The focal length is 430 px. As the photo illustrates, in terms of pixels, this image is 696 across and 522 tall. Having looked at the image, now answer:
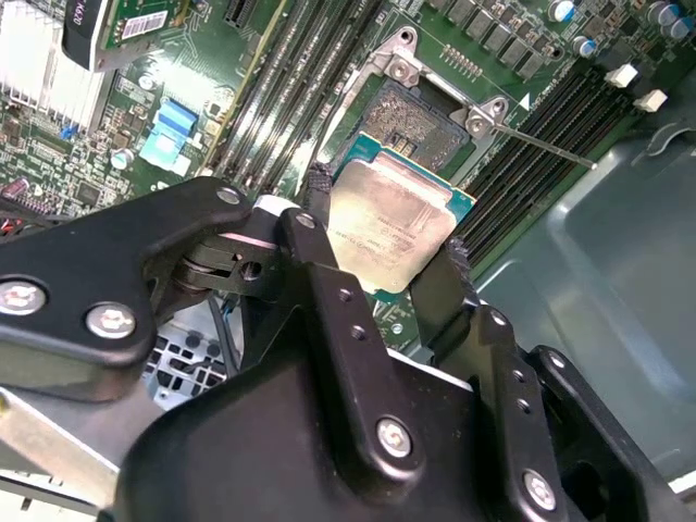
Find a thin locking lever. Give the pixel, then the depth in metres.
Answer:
(545, 147), 0.215 metres

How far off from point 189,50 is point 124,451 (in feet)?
0.628

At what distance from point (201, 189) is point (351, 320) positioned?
0.162 ft

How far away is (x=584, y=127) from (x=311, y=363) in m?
0.200

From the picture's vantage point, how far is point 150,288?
3.31 inches

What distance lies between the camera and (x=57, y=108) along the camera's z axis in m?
0.209

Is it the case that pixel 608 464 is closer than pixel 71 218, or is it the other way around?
pixel 608 464

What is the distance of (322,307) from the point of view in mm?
80

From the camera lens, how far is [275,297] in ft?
0.365

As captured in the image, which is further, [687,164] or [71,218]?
[71,218]

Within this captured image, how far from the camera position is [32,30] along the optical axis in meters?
0.187

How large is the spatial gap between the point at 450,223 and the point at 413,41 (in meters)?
0.099

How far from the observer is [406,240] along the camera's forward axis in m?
0.146

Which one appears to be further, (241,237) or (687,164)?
(687,164)

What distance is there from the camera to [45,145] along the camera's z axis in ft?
0.740

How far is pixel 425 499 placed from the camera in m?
0.063

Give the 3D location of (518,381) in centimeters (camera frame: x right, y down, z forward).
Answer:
(3.7, 2.6, 9.2)

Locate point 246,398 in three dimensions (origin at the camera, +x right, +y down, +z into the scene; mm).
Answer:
(-15, 20, 63)

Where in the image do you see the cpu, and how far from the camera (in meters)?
[394,218], 0.141 meters
